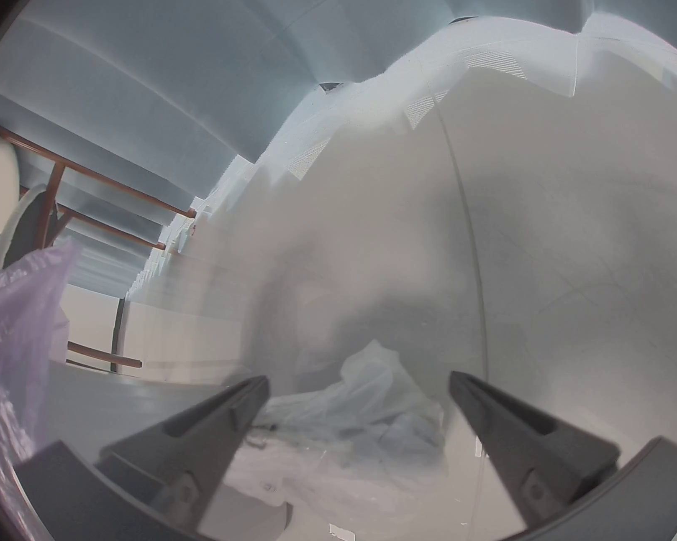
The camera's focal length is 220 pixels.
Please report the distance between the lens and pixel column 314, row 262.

18.3 cm

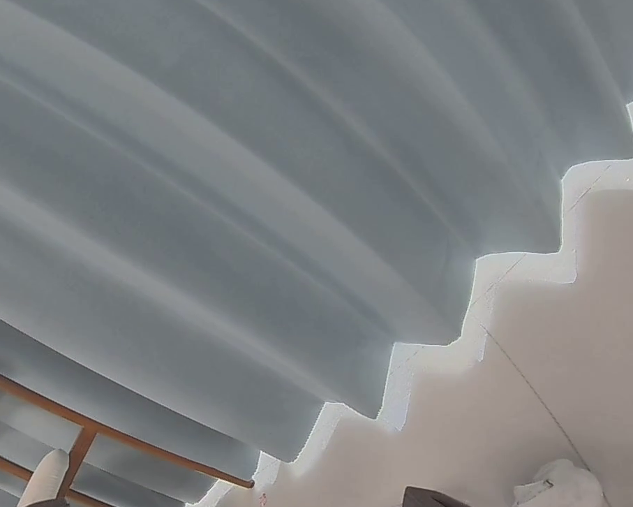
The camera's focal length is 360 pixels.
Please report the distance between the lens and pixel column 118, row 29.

31.5 cm

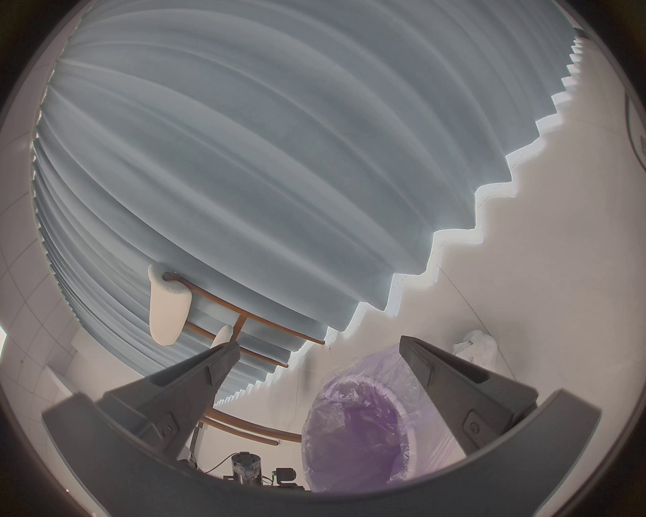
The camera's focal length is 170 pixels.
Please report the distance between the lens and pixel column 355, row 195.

37.6 cm

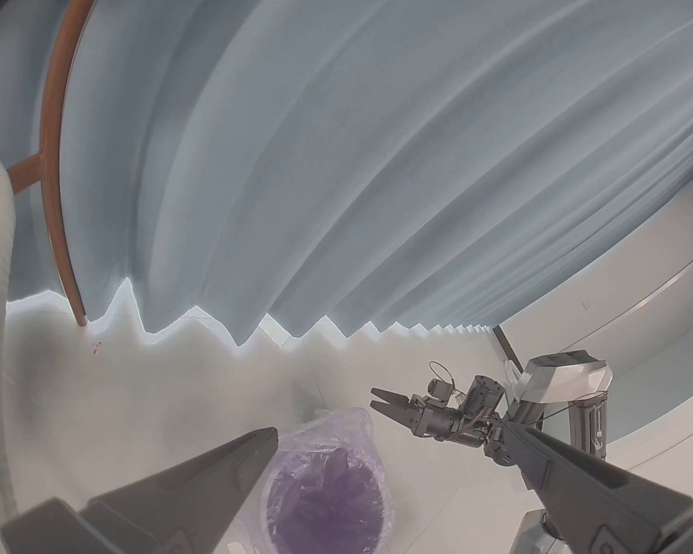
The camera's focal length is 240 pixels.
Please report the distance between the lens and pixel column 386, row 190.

43.8 cm

